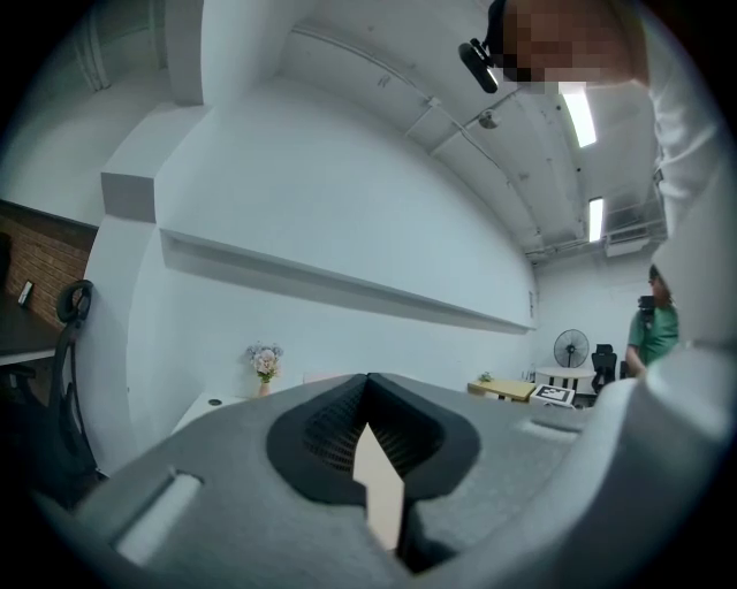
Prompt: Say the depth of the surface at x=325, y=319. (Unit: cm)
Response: The surface at x=325, y=319 appears at a camera distance of 98.3 cm.

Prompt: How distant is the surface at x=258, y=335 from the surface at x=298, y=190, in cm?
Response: The Euclidean distance from the surface at x=298, y=190 to the surface at x=258, y=335 measures 80.5 cm.

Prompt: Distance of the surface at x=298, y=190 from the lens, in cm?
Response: The surface at x=298, y=190 sits 83.6 cm from the camera.

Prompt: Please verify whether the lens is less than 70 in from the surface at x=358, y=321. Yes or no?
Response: Yes.

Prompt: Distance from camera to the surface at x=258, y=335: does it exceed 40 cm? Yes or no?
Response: Yes.

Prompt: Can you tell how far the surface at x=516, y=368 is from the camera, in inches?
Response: From the viewpoint of this photo, the surface at x=516, y=368 is 94.4 in away.

